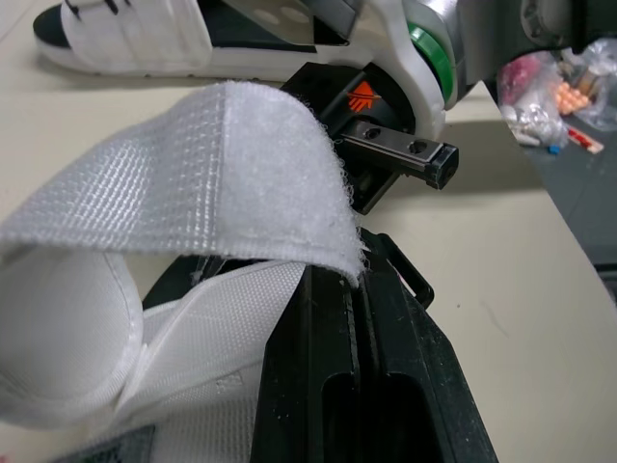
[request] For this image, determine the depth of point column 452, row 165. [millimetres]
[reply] Approximately 125 millimetres
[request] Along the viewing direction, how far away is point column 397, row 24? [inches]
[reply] Approximately 5.2 inches
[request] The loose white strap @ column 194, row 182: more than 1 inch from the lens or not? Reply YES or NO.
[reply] YES
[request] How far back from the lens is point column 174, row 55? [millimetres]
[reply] Approximately 276 millimetres
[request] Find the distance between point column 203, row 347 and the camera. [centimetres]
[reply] Approximately 10.4 centimetres
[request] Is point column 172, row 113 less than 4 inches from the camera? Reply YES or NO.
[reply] YES
